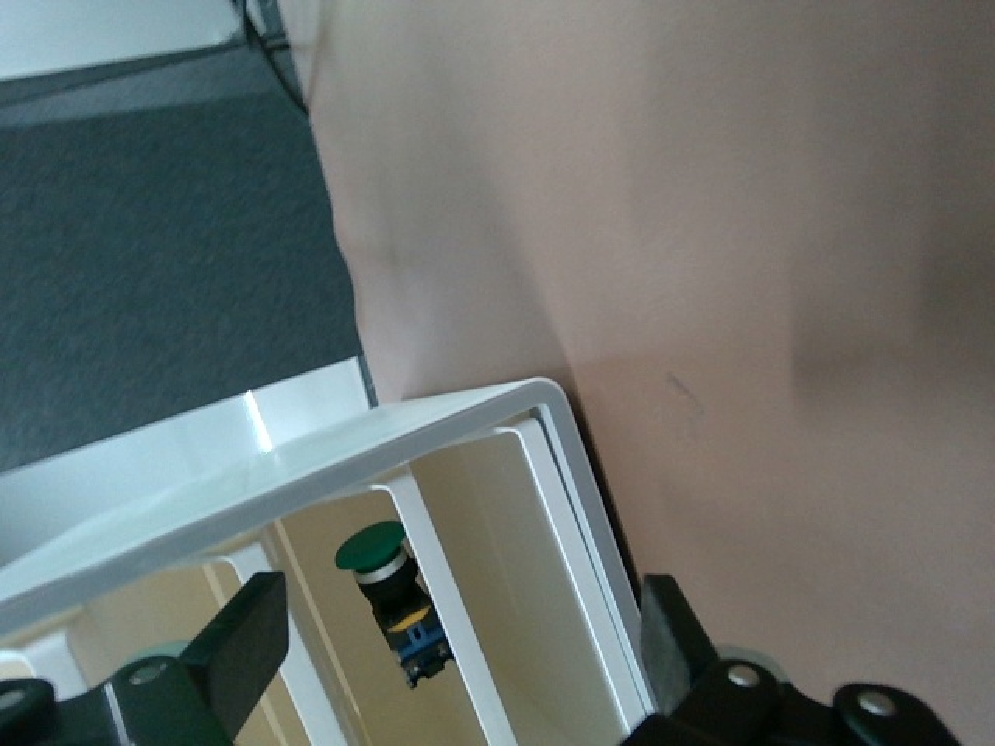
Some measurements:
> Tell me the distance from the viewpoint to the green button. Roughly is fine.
0.30 m
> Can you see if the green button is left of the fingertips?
yes
